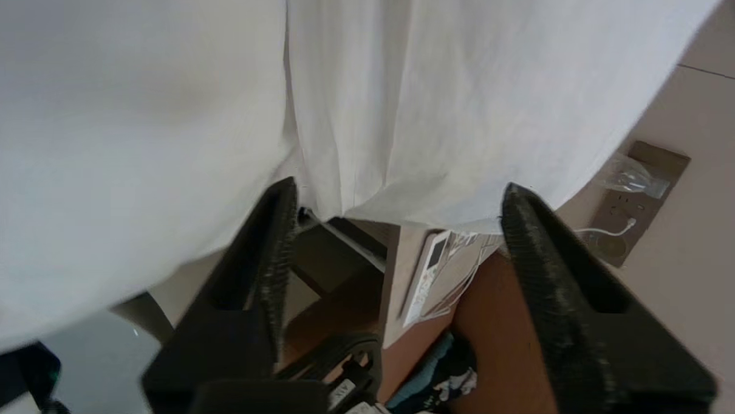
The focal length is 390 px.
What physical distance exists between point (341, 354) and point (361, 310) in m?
0.492

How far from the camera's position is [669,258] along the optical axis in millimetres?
678

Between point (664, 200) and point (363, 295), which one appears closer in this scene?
point (664, 200)

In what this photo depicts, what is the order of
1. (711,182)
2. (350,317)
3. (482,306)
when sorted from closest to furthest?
(711,182) < (350,317) < (482,306)

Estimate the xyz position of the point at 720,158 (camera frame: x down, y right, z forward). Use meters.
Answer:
(-0.073, 0.537, 0.577)

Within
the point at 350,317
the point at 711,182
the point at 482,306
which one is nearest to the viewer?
the point at 711,182

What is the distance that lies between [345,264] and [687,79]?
71.0 centimetres

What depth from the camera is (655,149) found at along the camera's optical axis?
63.0 centimetres

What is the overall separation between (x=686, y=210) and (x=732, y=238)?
7.5cm

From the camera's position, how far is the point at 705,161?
0.591 metres

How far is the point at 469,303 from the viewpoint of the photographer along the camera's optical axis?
1.027m

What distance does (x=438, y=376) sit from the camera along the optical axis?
108.7cm

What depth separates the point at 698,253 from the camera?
64.5 centimetres

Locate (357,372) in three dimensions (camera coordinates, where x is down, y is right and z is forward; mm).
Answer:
(140, -8, 327)

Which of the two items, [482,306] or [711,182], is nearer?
[711,182]

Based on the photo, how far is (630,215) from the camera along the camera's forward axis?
27.44 inches

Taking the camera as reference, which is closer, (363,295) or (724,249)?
(724,249)

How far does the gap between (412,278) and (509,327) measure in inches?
19.25

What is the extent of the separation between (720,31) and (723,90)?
8.2cm

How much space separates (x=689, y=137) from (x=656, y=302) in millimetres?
326

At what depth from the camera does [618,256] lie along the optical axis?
0.741 m

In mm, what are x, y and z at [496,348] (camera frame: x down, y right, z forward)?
(369, 338, 1008)

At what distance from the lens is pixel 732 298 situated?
0.636 m
